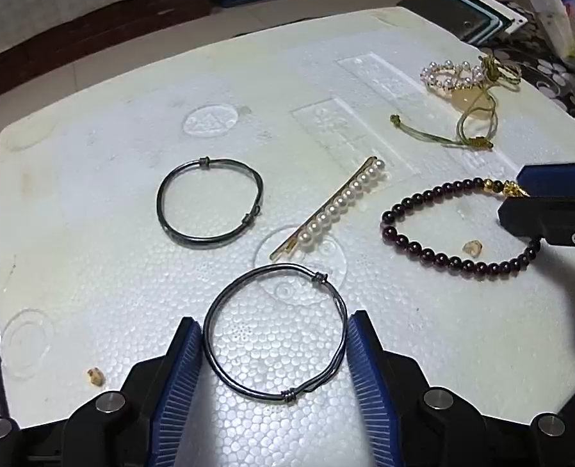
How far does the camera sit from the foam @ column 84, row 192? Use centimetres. 16.7 centimetres.
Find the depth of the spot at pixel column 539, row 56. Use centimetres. 44.7 centimetres.
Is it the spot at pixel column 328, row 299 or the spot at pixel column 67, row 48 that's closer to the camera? The spot at pixel column 328, row 299.
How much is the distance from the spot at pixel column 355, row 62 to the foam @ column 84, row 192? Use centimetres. 17.5 centimetres.
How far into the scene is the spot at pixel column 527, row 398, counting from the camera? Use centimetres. 10.9 centimetres.
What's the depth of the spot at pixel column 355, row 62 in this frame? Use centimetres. 22.9 centimetres.
